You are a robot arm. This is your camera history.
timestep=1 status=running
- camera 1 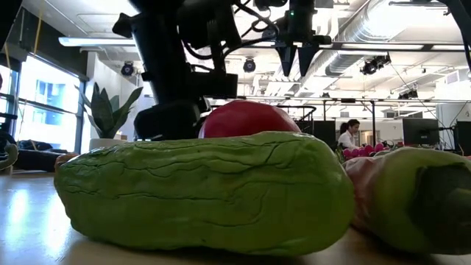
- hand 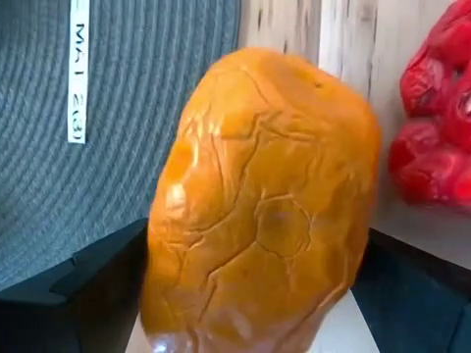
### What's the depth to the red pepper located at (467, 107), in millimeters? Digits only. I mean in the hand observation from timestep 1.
72

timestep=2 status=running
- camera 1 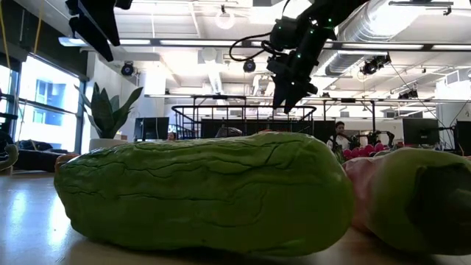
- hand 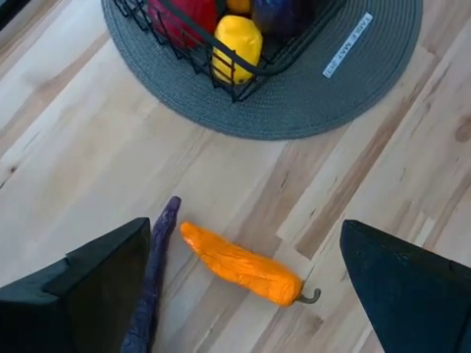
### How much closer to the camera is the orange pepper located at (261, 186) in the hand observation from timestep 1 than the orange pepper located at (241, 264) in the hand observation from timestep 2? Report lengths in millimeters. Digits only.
218

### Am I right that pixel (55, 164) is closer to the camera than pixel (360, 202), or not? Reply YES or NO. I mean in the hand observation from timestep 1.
NO.

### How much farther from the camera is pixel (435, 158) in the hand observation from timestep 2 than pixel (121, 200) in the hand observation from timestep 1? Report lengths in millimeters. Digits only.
219

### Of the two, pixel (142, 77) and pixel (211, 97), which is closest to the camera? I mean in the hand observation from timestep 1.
pixel (211, 97)

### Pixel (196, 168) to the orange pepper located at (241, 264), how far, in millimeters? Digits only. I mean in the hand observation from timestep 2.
104

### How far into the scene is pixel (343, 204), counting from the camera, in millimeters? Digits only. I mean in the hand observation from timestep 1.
71

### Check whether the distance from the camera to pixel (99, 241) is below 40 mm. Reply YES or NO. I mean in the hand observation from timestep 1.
NO.

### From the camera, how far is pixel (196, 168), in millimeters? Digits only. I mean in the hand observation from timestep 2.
322

